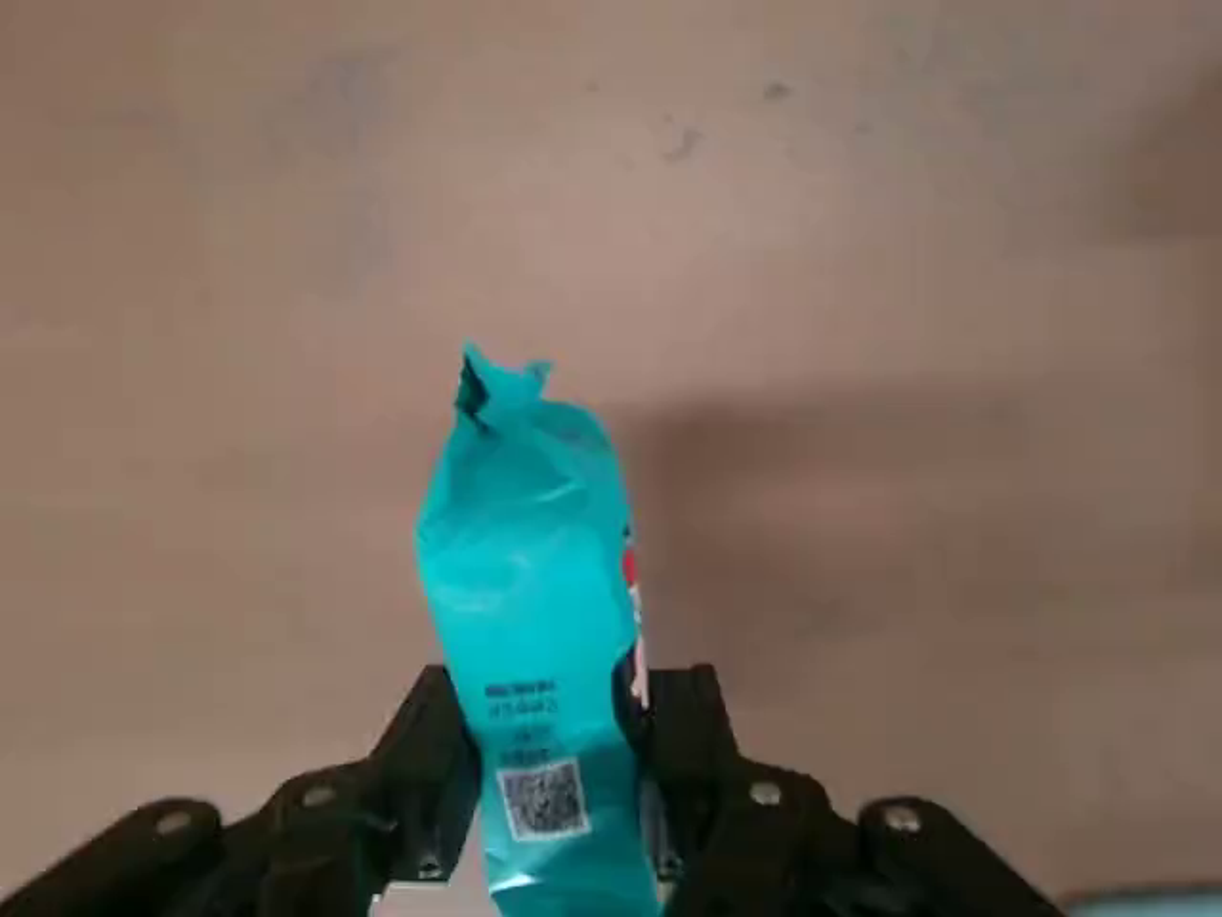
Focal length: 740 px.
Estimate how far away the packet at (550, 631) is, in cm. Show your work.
Real size: about 2.9 cm
Edge pixels: (441, 644), (638, 622)
Size in the image = sqrt((638 - 441)^2 + (644 - 622)^2) = 198 px
Distance from the camera = focal length * real size / size in the image = 740 * 2.9 / 198 = 10.8 cm
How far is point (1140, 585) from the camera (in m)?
0.270
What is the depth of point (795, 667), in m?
0.289
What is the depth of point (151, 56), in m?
0.266
